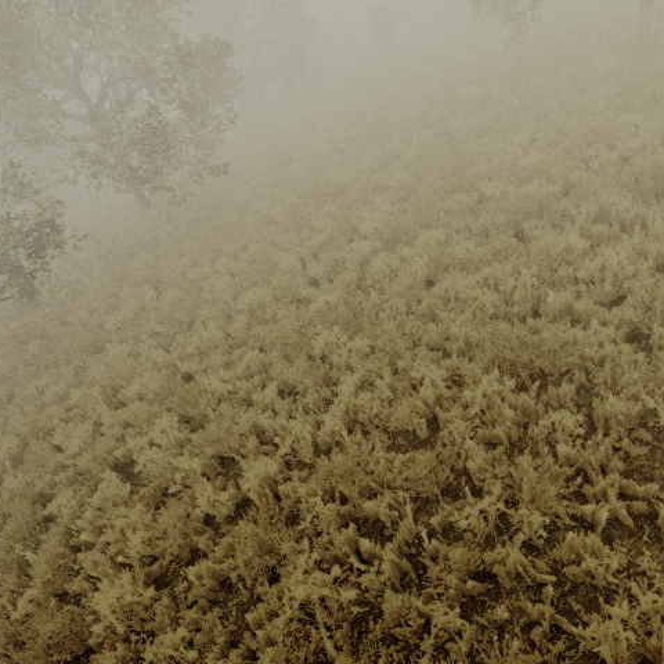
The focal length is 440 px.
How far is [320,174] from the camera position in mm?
13671

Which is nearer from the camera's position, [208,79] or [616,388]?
[616,388]

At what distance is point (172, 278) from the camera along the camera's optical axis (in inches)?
447

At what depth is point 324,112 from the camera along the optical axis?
66.1 feet

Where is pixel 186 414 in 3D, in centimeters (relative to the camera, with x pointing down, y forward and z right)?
(130, 696, -225)

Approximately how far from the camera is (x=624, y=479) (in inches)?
146

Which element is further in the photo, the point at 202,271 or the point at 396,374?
the point at 202,271

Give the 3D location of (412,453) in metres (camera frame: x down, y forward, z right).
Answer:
(1.31, 4.66, 0.88)

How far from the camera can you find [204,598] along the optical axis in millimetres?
4561

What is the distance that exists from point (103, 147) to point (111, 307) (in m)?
5.10

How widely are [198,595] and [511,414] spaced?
374cm

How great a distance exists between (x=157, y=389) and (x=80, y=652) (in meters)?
3.67

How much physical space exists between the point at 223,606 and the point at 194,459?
175 cm

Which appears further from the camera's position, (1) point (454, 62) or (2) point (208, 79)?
(1) point (454, 62)

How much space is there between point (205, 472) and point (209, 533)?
2.98 ft

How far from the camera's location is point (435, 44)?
24.3m

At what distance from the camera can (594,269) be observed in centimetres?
555

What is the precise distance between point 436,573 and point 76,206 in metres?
27.0

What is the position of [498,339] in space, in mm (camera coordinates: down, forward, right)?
(107, 5467, 2110)

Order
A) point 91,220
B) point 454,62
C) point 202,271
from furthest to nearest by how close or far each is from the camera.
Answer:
point 91,220, point 454,62, point 202,271

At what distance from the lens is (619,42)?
12450 millimetres

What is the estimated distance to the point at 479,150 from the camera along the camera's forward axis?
10.7 meters

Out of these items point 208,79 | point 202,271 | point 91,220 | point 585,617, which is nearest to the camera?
point 585,617
